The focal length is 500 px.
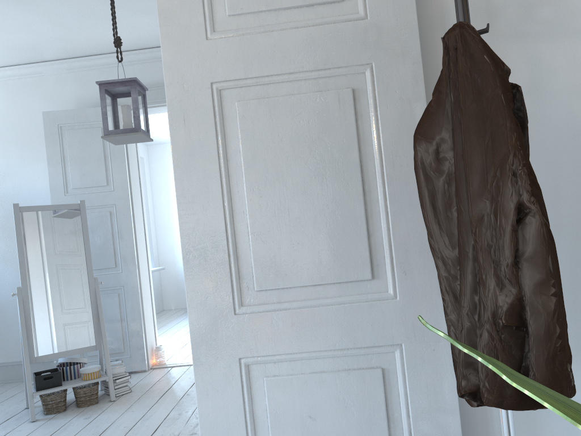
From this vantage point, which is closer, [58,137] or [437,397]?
[437,397]

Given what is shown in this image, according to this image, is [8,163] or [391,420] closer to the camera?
[391,420]

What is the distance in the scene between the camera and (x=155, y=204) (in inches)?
336

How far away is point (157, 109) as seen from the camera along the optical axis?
454cm

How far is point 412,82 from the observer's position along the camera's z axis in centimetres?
128

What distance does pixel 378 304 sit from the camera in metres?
1.28

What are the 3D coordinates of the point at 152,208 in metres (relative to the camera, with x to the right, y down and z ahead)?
(-2.33, -0.31, 8.51)

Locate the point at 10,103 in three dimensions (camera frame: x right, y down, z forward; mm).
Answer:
(-2548, -1129, 4577)

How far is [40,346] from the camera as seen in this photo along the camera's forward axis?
11.7ft

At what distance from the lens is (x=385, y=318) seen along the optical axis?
4.19ft

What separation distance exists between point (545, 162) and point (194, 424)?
248 centimetres

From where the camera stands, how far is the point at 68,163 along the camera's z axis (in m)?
4.38

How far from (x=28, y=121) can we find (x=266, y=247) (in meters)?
4.13

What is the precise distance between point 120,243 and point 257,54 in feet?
11.3

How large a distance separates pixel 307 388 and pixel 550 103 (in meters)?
0.99

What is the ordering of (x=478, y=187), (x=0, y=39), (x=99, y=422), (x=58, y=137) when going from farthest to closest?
(x=58, y=137) → (x=0, y=39) → (x=99, y=422) → (x=478, y=187)

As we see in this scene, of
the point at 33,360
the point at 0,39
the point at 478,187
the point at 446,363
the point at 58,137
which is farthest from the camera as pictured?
the point at 58,137

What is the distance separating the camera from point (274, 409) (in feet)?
4.24

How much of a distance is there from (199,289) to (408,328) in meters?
0.54

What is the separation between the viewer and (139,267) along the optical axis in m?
4.48

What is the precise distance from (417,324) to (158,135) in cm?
722

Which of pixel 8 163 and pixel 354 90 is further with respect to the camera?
pixel 8 163

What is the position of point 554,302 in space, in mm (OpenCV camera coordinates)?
(439, 126, 838)
